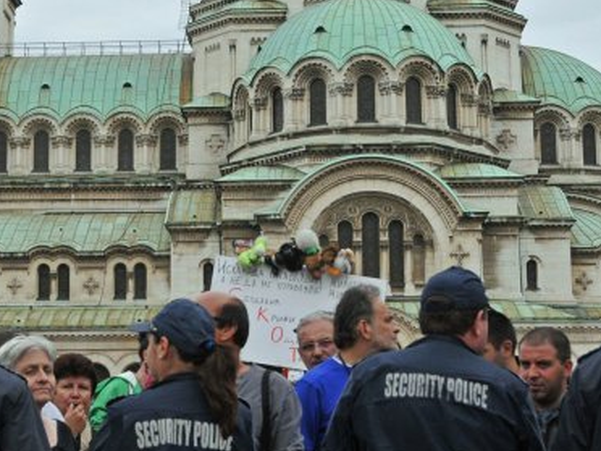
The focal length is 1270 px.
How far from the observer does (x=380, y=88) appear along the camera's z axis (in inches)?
1719

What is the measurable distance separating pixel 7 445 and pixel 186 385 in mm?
1002

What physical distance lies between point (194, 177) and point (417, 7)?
1091 centimetres

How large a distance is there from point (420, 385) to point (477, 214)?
34.9 metres

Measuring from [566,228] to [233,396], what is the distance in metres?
37.9

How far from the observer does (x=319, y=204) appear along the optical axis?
40.8m

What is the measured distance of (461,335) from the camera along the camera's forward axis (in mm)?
6774

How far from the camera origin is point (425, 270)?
135ft

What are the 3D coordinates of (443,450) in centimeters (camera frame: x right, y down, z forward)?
(71, 112, 643)

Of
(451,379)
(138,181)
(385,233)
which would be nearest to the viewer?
(451,379)

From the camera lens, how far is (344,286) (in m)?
12.6

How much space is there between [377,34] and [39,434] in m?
39.2

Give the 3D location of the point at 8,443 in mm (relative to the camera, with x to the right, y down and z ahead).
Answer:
(-1415, 1061, 6083)

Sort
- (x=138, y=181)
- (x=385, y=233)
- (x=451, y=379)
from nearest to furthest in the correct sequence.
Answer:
(x=451, y=379) < (x=385, y=233) < (x=138, y=181)

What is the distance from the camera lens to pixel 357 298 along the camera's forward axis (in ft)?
27.8

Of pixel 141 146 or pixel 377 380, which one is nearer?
pixel 377 380

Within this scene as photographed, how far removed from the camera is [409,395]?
6.51 meters

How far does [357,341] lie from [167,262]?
35.7m

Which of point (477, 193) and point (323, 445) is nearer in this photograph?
point (323, 445)

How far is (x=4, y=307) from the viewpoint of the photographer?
4331 centimetres

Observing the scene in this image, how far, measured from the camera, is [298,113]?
4402 centimetres

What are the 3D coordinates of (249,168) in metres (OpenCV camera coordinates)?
(-1.74, -1.93, 43.22)

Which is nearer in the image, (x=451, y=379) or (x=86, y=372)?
(x=451, y=379)
